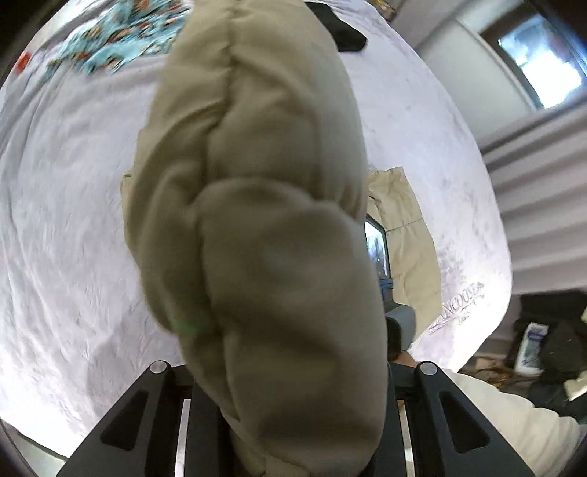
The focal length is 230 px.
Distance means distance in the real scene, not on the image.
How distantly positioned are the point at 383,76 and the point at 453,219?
437mm

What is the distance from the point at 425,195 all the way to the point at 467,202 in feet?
0.659

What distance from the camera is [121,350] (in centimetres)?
21.1

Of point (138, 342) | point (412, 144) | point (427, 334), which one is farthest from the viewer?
point (412, 144)

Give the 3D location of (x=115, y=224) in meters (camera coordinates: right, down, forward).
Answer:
(-0.243, -0.034, 0.239)

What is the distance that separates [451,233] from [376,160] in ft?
0.768

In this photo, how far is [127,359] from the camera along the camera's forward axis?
21.1 centimetres

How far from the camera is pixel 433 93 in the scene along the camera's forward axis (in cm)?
55.2

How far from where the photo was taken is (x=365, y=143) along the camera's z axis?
0.382m

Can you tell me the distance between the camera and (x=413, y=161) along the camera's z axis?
415 millimetres

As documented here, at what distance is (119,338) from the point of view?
0.699 ft

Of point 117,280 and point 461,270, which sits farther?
point 461,270

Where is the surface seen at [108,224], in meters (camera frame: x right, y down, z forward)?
(-0.254, -0.034, 0.235)

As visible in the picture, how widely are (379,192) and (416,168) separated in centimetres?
17.6

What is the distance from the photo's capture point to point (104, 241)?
22.9 centimetres

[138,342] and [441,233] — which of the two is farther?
[441,233]

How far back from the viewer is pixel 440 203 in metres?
0.418
